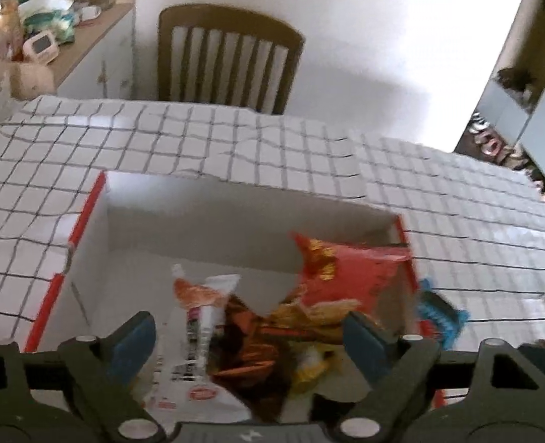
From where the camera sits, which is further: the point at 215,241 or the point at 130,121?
the point at 130,121

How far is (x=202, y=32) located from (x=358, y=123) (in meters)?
0.65

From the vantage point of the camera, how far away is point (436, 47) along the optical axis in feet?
3.71

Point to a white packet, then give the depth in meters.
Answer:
(203, 310), 0.258 meters

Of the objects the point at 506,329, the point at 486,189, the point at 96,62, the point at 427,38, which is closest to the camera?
the point at 506,329

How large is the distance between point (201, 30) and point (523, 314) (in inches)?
43.42

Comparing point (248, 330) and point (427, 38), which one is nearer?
point (248, 330)

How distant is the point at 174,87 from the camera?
1176 mm

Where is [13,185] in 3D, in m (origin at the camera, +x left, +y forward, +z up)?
(0.334, 0.403, 0.048)

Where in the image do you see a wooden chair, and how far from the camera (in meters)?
(228, 53), 1.097 meters

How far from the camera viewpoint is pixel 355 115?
132.8 cm

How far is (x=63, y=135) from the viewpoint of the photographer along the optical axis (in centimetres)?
48.8

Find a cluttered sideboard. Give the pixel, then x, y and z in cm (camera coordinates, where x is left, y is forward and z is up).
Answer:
(42, 22), at (47.0, 59.5, 41.8)

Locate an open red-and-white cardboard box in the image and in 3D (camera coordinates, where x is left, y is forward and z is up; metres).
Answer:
[87,219], at (0.144, 0.271, 0.002)

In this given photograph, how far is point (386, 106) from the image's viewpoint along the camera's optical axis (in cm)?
130.8

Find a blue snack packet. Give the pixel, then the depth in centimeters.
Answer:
(440, 313), 35.9 centimeters

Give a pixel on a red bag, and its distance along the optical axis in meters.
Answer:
(346,275), 0.266 meters

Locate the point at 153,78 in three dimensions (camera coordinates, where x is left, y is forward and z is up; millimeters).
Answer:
(397, 1170, 488)

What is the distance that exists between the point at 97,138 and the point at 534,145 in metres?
2.78

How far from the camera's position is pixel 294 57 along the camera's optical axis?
1015 mm

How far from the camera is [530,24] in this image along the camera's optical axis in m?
2.24

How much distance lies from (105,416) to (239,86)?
1203 millimetres

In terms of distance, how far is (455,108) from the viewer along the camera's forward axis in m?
1.31
